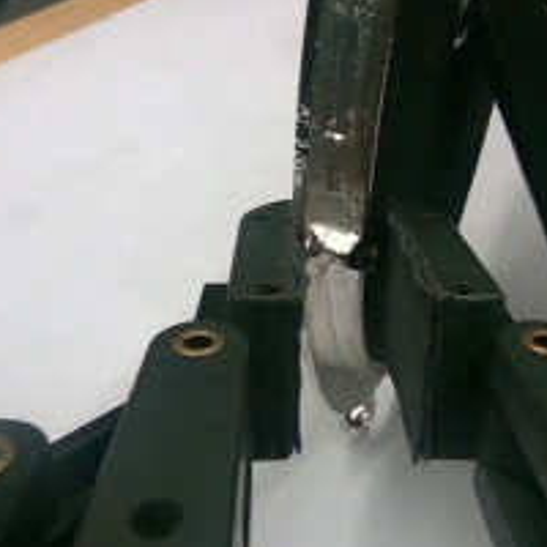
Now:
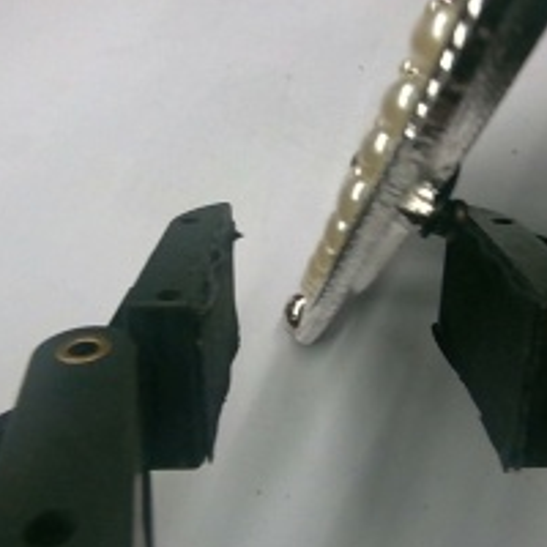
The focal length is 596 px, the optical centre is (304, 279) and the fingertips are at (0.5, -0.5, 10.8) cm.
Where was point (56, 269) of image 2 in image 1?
[56, 331]
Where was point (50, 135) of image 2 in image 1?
[58, 212]
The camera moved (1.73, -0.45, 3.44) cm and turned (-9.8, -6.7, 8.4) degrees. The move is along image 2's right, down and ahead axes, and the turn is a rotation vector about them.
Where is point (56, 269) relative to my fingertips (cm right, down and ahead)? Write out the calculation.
In image 1: (56, 331)
Lens distortion: small
Without the rotation = (56, 331) rotated by (9.8, 6.7, -8.4) degrees = (138, 258)
Disparity in x = 138 - 56 = 82 px
Pixels from centre = 138 - 304 = -166 px
Depth = (focal length * move right - pixels from centre * move ahead) / disparity = (596 * 1.73 - (-166) * 3.44) / 82 = (1031.08 - (-571.04)) / 82 = 1602.12 / 82 = 19.5 cm
Right of the camera = (x - centre x) * depth / focal length = (56 - 304) * 19.5 / 596 = -8.1 cm
Down from the camera = (y - centre y) * depth / focal length = (269 - 279) * 19.5 / 596 = -0.3 cm
Offset = (right, down, depth) - fingertips = (-8.1, -0.3, 19.5) - (0.5, -0.5, 10.8) = (-8.6, 0.2, 8.7) cm
Would closing now pinch that exact spot? no
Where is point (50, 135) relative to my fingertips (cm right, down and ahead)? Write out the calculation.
In image 1: (58, 212)
Lens distortion: small
Without the rotation = (58, 212) rotated by (9.8, 6.7, -8.4) degrees = (116, 143)
Disparity in x = 116 - 50 = 66 px
Pixels from centre = 116 - 304 = -188 px
Depth = (focal length * move right - pixels from centre * move ahead) / disparity = (596 * 1.73 - (-188) * 3.44) / 66 = (1031.08 - (-646.72)) / 66 = 1677.8 / 66 = 25.4 cm
Right of the camera = (x - centre x) * depth / focal length = (50 - 304) * 25.4 / 596 = -10.8 cm
Down from the camera = (y - centre y) * depth / focal length = (135 - 279) * 25.4 / 596 = -6.1 cm
Offset = (right, down, depth) - fingertips = (-10.8, -6.1, 25.4) - (0.5, -0.5, 10.8) = (-11.3, -5.6, 14.6) cm
Would closing now pinch that exact spot? no
